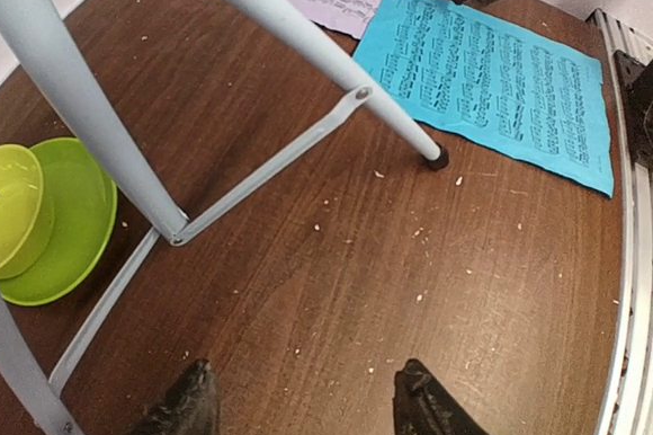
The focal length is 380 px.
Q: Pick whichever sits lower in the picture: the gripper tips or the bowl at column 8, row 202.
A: The gripper tips are lower in the picture.
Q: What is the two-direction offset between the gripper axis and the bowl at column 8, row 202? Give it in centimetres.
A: Move the gripper 26.2 centimetres to the left and 3.8 centimetres down.
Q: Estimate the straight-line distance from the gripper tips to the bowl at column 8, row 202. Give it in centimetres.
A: Around 31.4 centimetres, I'd say.
